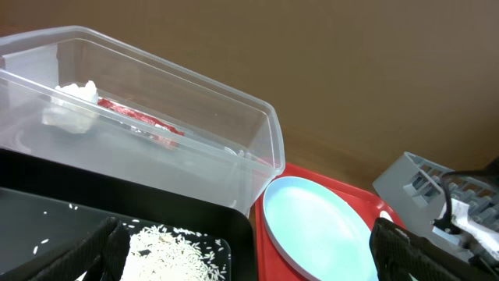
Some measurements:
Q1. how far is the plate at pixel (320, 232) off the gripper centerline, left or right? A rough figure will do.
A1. 10 cm right.

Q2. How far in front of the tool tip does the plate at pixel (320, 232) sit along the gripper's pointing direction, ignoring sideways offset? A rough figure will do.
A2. About 20 cm.

